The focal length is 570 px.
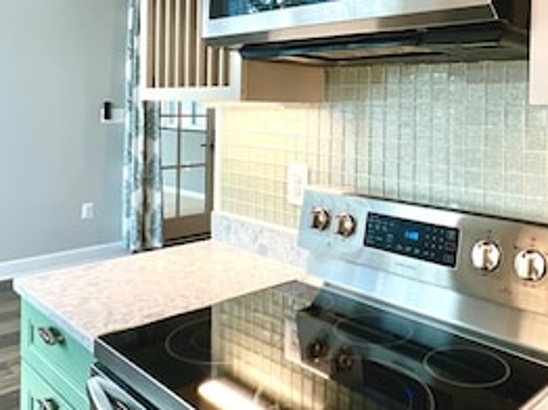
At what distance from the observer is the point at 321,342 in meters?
1.15

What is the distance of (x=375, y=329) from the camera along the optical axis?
46.9 inches

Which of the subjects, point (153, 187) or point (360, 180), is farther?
point (153, 187)

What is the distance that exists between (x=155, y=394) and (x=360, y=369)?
335mm

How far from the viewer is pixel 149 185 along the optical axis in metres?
4.34

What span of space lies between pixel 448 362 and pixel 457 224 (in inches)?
10.4

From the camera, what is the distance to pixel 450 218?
1.14 m

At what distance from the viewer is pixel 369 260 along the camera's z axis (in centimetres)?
132

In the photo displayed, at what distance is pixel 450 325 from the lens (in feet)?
3.79

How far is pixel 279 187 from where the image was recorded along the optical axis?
166cm

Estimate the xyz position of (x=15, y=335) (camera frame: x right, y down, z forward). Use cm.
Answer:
(-133, 65, 348)

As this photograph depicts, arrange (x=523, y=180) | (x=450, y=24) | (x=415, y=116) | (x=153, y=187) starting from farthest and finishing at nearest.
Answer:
(x=153, y=187), (x=415, y=116), (x=523, y=180), (x=450, y=24)

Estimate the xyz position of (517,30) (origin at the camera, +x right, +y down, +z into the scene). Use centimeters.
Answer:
(36, -25, 76)

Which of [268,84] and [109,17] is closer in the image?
[268,84]

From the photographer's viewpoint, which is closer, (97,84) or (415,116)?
(415,116)

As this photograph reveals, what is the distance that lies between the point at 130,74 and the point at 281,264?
314 centimetres

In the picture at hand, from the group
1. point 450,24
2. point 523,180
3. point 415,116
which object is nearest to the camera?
point 450,24

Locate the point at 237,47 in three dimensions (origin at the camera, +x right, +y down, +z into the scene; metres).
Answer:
(-0.07, -0.35, 1.24)

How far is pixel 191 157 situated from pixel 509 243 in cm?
384

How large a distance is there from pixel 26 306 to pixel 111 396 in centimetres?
54

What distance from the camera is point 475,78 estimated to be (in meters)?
1.13

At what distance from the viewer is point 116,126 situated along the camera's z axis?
477 cm

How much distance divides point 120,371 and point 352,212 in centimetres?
57
